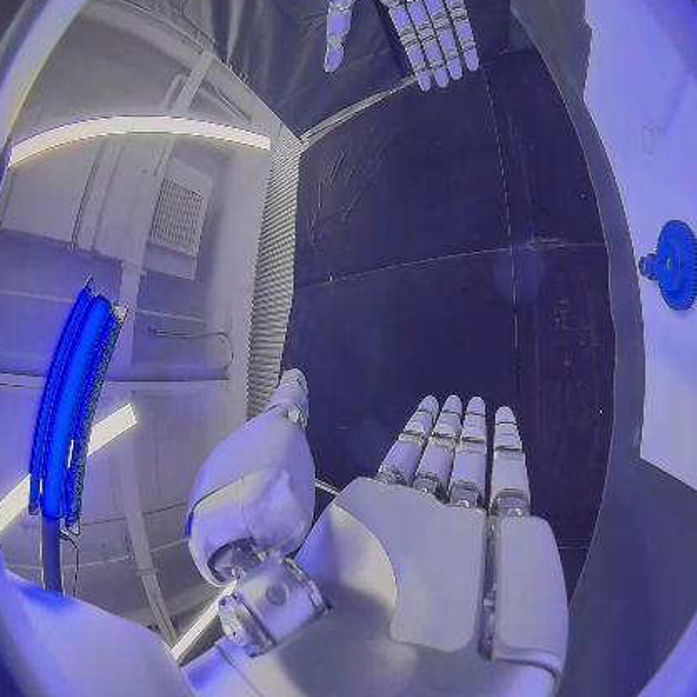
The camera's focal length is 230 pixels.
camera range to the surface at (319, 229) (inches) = 41.1
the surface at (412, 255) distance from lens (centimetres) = 78.2
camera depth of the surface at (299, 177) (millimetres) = 1171
